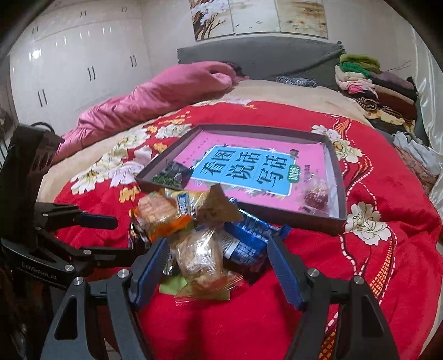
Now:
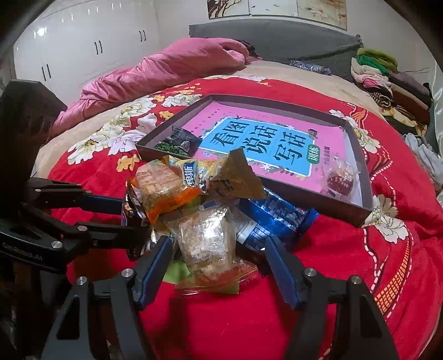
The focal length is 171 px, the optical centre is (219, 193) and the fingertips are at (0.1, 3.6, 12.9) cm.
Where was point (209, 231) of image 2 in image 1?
[200, 249]
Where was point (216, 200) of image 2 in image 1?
[205, 224]
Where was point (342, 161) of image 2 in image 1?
[316, 178]
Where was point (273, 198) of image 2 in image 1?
[251, 219]
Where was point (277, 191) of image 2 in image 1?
[255, 213]
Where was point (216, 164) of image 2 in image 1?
[202, 196]
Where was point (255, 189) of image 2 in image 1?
[235, 214]
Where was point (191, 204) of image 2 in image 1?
[186, 228]
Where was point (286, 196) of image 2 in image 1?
[264, 216]
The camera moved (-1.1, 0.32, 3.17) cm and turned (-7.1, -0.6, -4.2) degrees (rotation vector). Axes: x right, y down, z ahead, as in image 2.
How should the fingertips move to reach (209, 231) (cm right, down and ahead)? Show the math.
Same point in image 1: (200, 249)
Lens distortion: too large to triangulate
Depth ≈ 11.3 cm
Right of the camera = (x - centre x) × depth / focal length = (209 - 219) × 11.3 / 171 = -0.7 cm
Down from the camera = (y - centre y) × depth / focal length = (231 - 193) × 11.3 / 171 = 2.5 cm
From the fingertips = (right, down, depth) - fingertips = (-0.7, 2.5, 11.3) - (0.1, 3.6, 12.9) = (-0.8, -1.1, -1.6) cm
Between the fingers? maybe
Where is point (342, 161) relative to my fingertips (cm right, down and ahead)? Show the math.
Same point in image 1: (316, 178)
Lens distortion: too large to triangulate
Depth ≈ 14.9 cm
Right of the camera ≈ 13.4 cm
Down from the camera ≈ -3.6 cm
From the fingertips = (right, down, depth) - fingertips = (13.4, -3.6, 14.9) - (0.1, 3.6, 12.9) = (13.3, -7.2, 2.0) cm
Between the fingers? no
